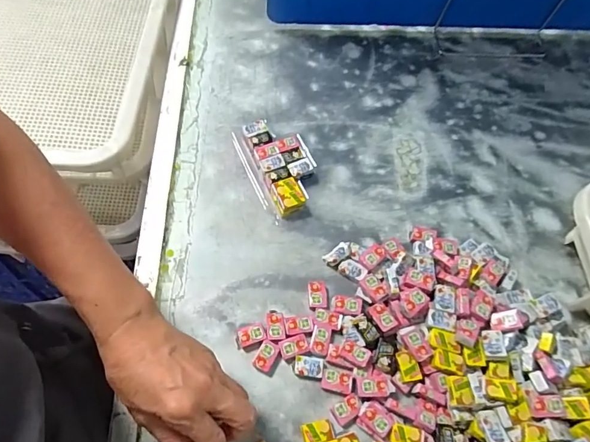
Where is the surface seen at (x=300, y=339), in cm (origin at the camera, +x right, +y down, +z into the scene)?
(0.4, 11.2, 40.7)

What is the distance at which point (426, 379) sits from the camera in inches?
15.67

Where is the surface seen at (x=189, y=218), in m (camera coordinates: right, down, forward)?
(-0.115, -0.002, 0.462)

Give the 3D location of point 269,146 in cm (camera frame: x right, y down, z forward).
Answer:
(-3.0, -8.5, 49.6)

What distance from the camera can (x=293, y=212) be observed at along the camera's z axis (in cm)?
47.6

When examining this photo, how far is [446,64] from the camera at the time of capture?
608 millimetres

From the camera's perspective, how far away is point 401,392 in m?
0.40

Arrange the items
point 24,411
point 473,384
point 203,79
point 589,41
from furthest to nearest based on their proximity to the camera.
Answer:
point 589,41, point 203,79, point 473,384, point 24,411

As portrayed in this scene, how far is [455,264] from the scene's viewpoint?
0.44m

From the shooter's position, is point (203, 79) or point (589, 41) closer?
point (203, 79)

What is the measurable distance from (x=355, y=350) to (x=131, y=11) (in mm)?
572

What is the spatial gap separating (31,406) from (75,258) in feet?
0.37

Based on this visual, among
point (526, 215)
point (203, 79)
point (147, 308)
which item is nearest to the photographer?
point (147, 308)

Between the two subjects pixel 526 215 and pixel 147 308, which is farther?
pixel 526 215

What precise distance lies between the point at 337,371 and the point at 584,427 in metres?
0.20

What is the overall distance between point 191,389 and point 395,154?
1.168ft

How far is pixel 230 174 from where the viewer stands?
49.6 centimetres

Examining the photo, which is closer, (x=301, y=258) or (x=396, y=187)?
(x=301, y=258)

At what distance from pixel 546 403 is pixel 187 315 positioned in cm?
32.1

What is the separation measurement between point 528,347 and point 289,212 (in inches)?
10.12

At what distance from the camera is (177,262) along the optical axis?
1.440 feet

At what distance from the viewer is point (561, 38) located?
2.129 ft

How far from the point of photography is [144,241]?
1.458ft
